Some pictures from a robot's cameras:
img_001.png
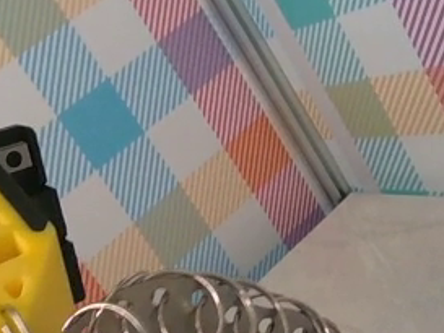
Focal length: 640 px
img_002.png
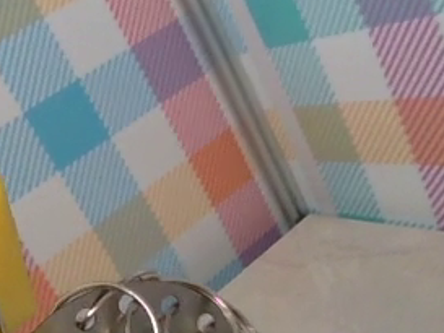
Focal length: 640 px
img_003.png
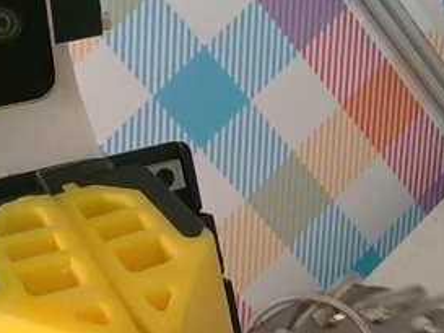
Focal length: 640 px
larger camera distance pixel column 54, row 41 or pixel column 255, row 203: pixel column 255, row 203
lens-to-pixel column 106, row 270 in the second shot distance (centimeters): 84.6
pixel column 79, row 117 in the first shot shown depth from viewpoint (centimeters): 81.9
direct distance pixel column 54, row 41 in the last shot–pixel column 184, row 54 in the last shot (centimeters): 61.6
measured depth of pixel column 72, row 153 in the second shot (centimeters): 81.5
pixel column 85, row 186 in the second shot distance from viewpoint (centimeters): 82.7
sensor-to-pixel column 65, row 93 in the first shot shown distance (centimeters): 81.1
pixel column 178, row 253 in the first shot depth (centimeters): 89.0
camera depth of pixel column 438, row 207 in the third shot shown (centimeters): 82.3
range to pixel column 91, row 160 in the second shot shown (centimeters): 83.2
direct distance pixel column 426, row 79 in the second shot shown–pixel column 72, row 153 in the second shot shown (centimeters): 42.9
